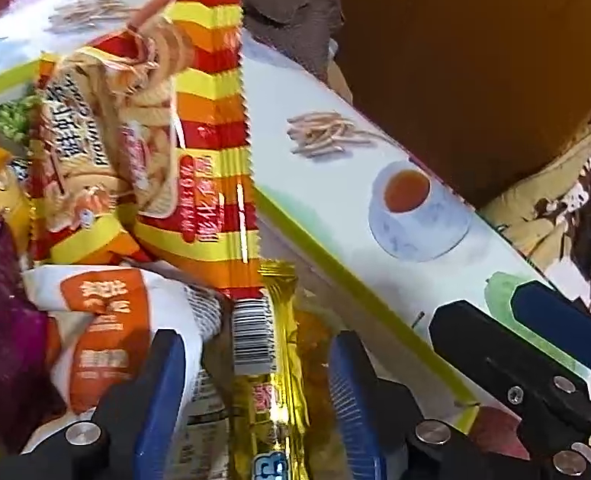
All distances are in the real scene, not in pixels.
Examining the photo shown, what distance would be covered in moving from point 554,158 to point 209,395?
0.863 meters

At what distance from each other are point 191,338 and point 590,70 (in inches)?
32.87

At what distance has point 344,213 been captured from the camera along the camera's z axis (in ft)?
0.843

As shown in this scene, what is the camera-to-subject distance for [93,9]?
0.297 meters

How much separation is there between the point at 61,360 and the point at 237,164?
8.3 centimetres

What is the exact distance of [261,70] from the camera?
1.005 ft

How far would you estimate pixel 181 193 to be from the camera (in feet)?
0.457

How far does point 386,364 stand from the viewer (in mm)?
201

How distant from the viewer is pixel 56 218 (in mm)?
150

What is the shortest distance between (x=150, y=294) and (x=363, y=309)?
0.099m

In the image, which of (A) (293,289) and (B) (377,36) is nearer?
(A) (293,289)

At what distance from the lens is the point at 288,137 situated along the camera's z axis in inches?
10.88

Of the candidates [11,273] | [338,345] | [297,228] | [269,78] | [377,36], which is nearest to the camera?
[338,345]

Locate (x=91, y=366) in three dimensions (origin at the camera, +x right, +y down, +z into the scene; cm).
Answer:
(-5.6, 3.6, 11.9)

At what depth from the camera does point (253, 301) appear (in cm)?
15.6

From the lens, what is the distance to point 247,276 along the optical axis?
147 mm

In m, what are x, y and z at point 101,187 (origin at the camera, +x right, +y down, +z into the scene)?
(-0.065, -0.017, 0.147)

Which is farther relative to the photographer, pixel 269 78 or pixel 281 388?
pixel 269 78

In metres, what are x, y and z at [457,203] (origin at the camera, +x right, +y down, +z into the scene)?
(0.107, -0.024, 0.295)

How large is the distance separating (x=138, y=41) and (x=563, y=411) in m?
0.168

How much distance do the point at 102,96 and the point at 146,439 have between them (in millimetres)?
114

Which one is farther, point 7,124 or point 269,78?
point 269,78

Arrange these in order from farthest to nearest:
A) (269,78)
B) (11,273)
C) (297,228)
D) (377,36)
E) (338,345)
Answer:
(377,36) → (269,78) → (297,228) → (11,273) → (338,345)
